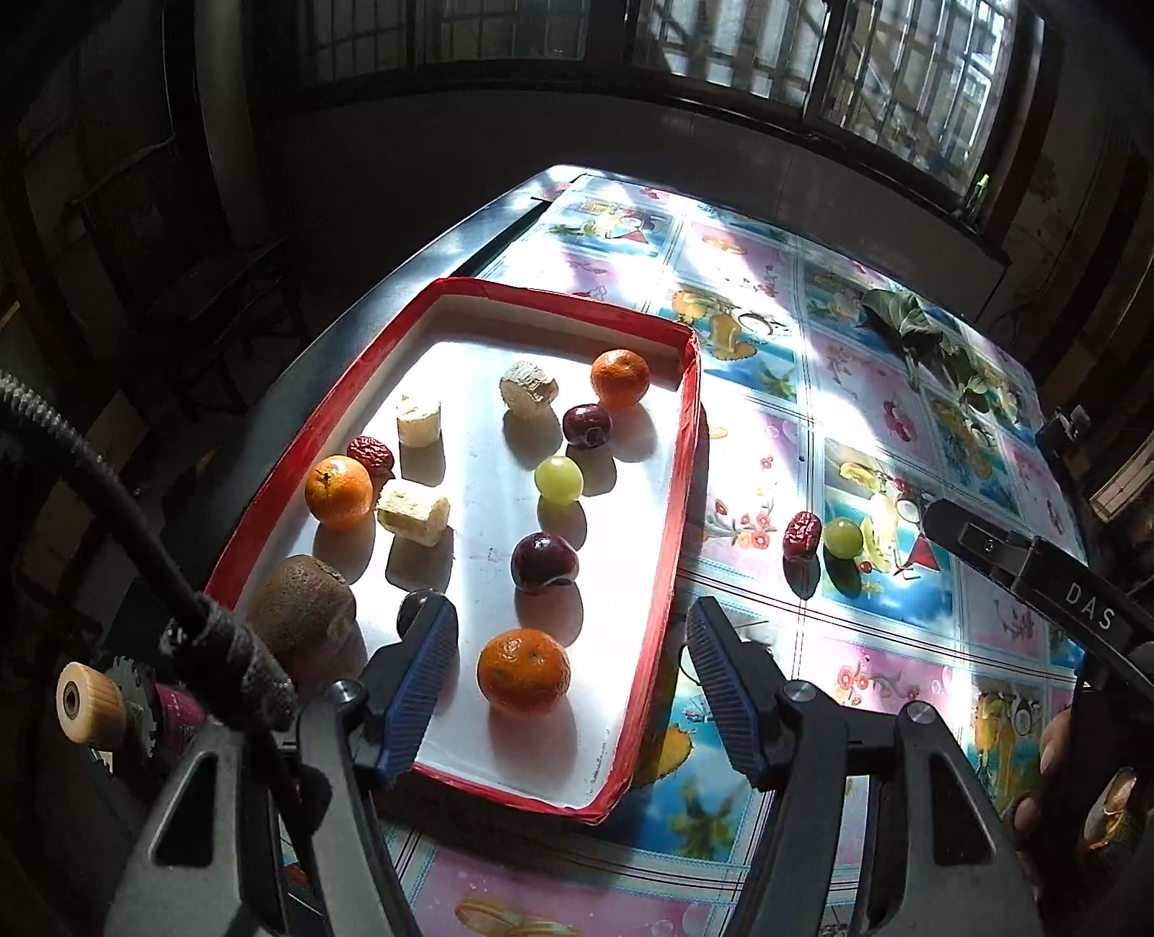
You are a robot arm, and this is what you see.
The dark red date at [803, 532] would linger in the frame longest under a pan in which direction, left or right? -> right
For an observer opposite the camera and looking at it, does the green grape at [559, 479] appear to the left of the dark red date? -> no
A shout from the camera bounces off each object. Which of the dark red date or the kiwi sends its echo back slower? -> the dark red date
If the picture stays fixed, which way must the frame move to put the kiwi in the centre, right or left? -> left
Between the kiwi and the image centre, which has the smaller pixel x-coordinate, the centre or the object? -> the object
